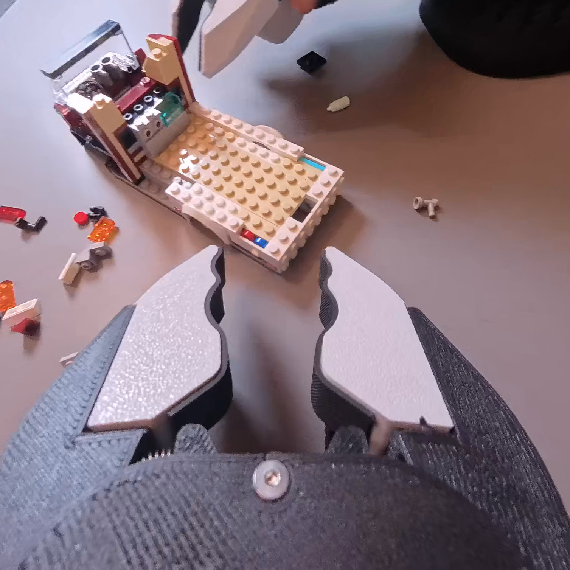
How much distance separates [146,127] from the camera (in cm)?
15.8

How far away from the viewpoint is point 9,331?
157mm

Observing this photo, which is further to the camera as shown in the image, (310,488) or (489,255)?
(489,255)

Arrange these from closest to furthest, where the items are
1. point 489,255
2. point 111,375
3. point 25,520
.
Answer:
point 25,520
point 111,375
point 489,255

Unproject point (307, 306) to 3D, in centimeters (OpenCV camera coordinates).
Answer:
(1.1, 1.1, 15.7)

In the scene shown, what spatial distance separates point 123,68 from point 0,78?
0.541ft

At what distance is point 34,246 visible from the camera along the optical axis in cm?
17.6

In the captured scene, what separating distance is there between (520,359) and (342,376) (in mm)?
118

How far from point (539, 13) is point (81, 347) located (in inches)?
13.98

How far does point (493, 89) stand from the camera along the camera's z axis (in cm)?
20.9

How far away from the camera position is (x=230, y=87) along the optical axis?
22.1 cm

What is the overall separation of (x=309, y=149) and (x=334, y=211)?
5.0cm

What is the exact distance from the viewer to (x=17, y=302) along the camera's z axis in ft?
0.533

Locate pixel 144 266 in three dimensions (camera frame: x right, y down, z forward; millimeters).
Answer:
(-80, -11, 169)

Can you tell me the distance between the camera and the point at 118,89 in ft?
0.563

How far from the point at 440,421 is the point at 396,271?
0.352 feet

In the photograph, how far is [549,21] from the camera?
20.3 cm

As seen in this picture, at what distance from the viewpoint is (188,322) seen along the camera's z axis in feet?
0.282

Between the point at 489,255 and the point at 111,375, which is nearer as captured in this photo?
the point at 111,375

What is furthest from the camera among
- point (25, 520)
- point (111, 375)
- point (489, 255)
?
point (489, 255)

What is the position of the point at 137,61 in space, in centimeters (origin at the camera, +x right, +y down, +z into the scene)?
(-8.8, -13.3, 17.2)

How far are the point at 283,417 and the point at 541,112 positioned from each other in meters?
0.246
